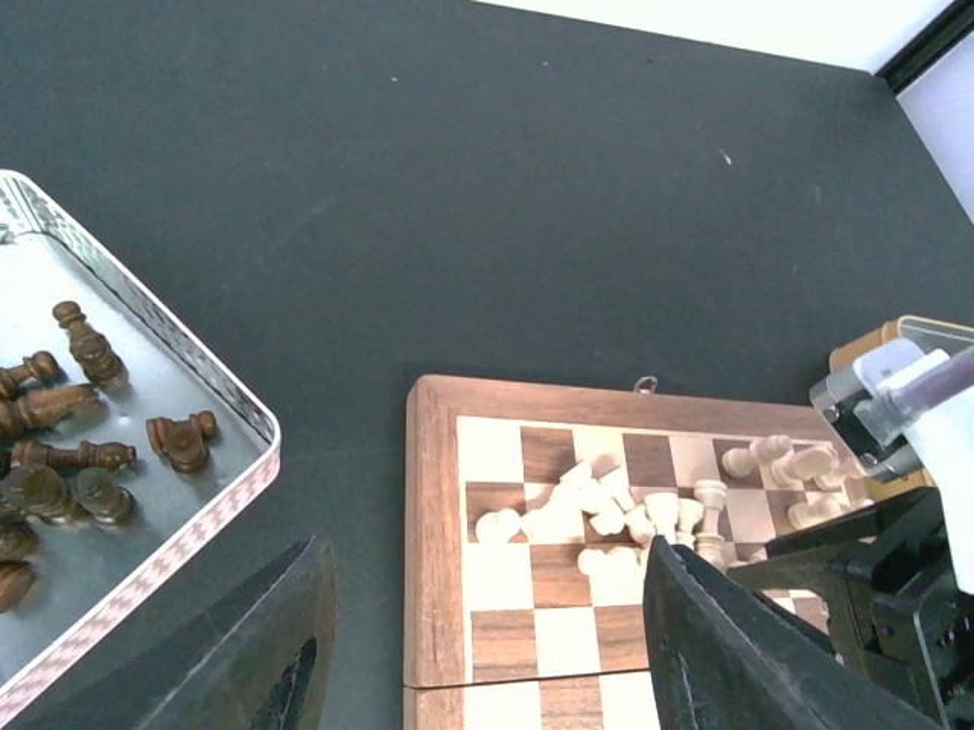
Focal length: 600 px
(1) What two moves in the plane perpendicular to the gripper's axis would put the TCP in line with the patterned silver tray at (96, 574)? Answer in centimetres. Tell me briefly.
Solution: It's 16.4 centimetres left and 11.0 centimetres down.
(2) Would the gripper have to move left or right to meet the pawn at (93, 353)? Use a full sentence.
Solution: The side of the gripper that the pawn at (93, 353) is on is the left.
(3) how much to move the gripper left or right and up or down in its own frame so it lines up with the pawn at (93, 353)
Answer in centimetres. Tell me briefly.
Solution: Move the gripper 17.1 centimetres left and 3.1 centimetres down.
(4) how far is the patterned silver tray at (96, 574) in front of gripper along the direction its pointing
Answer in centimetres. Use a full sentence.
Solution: Only counting the approach direction, the patterned silver tray at (96, 574) is forward of the fingertip plane by 10.9 centimetres.
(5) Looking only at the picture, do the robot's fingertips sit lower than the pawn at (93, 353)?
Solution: Yes.
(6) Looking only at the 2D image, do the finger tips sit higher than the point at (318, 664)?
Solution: Yes.
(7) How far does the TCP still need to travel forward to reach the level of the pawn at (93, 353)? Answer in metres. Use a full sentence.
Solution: Only counting the approach direction, the pawn at (93, 353) is forward of the fingertip plane by 0.155 metres.
